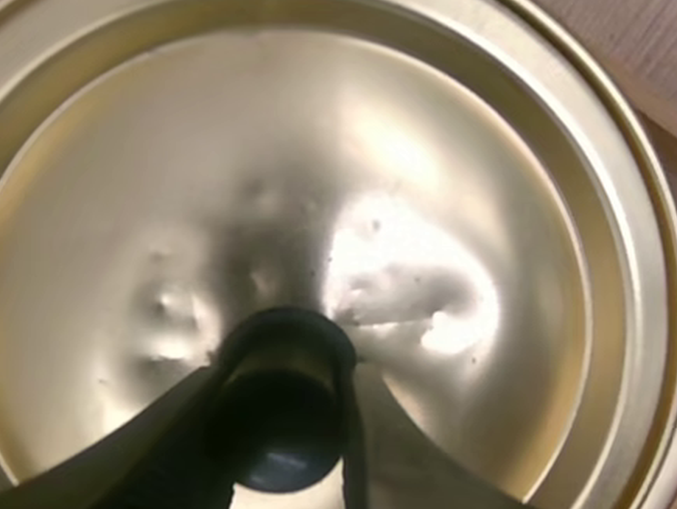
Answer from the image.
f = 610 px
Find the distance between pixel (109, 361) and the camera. 5.6 inches
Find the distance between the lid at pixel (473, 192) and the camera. 5.4 inches
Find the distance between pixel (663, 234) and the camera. 5.2 inches
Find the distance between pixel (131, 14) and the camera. 5.1 inches
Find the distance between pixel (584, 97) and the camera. 5.1 inches
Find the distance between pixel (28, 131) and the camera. 5.4 inches
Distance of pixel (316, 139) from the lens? 5.4 inches
